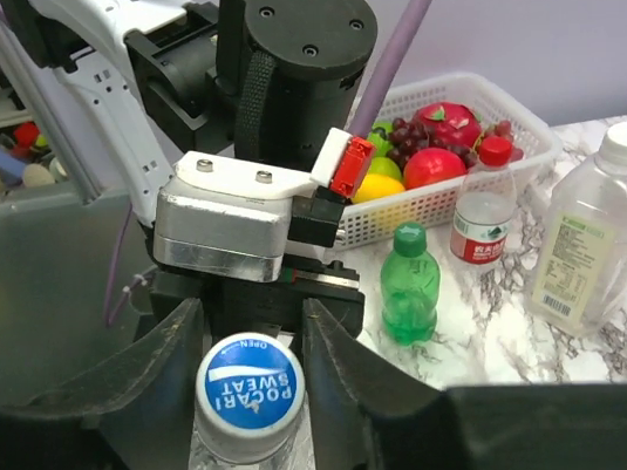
From the camera's perspective, if the gripper moves sideways to knock the small green bottle at [410, 273] aside, is the gripper side farthest from the small green bottle at [410, 273] its left or right? left
Reading the image line by line, starting at the top like a page of text, which of the small green bottle at [410, 273] or the red cap at [496, 150] comes later? the small green bottle
Assuming the small green bottle at [410, 273] and the Pocari Sweat bottle at [251, 449] were identical in real size, which would cover fewer pixels, the small green bottle at [410, 273] or the Pocari Sweat bottle at [251, 449]? the small green bottle
Does moving the red cap at [496, 150] rightward, as the camera sees it, eat into the gap between it and the blue-and-white cap at [251, 380]? no
So that the arms' paths don't cross, which object should the right-hand arm in the image handle, the blue-and-white cap at [251, 380] or the red cap at [496, 150]? the red cap
Which of the Pocari Sweat bottle at [251, 449] or the red cap at [496, 150] would a ball rolled straight from the camera at constant speed hit first, if aimed at each in turn? the Pocari Sweat bottle
